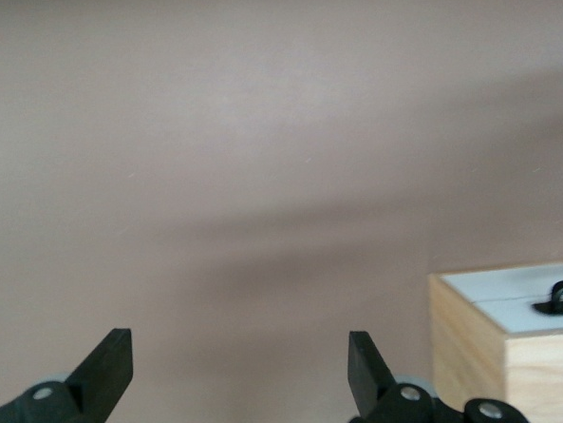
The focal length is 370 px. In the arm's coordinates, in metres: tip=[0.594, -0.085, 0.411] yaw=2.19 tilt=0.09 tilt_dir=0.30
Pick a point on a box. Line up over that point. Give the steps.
Box: pixel (499, 349)
Where the gripper would land: (265, 193)
Offset right in the image ≈ 0.262 m
Offset up in the image ≈ -0.150 m
Image right, in the arm's axes = (cos(yaw), sin(yaw)) = (cos(2.19), sin(2.19)) = (-0.580, 0.814)
Image up, in the arm's axes = (-sin(yaw), cos(yaw)) = (-0.814, -0.580)
Move = offset right × image right + offset up × image up = 0.262 × (-0.580, 0.814) + (-0.150) × (-0.814, -0.580) = (-0.030, 0.300) m
New position = tip + move = (0.594, -0.085) + (-0.030, 0.300) = (0.564, 0.215) m
Length of the move = √((-0.030)² + 0.300²) = 0.301 m
Lined up before the move (within 0.02 m)? 0.301 ≥ 0.02, so no
